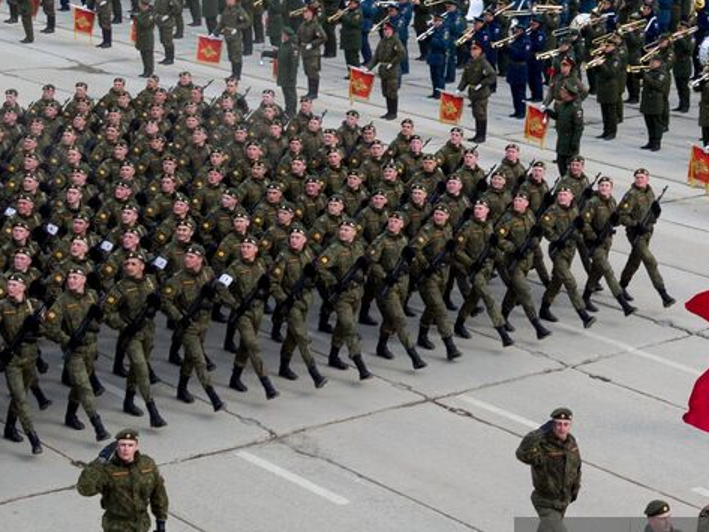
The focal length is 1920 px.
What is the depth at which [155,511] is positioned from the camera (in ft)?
37.6

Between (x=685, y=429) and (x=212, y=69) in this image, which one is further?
(x=212, y=69)

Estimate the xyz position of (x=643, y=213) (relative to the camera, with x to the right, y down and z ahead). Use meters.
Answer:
(2.64, -0.48, 17.46)

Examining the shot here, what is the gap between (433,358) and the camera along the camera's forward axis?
16.7 meters

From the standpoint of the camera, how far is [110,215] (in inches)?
685

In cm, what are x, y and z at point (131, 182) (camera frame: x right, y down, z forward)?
(-207, -78, 1795)

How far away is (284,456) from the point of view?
14.5 m

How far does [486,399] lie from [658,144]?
980cm

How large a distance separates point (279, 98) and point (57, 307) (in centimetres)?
1339

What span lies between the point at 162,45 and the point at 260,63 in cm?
155

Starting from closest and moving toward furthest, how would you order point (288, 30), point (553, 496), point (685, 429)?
point (553, 496), point (685, 429), point (288, 30)

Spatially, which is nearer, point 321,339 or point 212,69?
point 321,339

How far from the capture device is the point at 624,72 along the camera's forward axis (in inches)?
990

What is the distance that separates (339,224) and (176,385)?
1.99m

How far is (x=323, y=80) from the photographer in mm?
29479

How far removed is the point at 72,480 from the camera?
14118mm

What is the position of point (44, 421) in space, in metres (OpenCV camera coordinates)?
(-2.43, 1.22, 15.26)

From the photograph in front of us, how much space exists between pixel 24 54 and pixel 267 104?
11.7 metres

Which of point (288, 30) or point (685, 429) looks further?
point (288, 30)

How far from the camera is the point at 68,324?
14.7m

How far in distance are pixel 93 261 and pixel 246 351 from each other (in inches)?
62.4

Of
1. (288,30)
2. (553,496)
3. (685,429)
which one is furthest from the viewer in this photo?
(288,30)

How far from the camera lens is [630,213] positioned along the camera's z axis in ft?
57.0
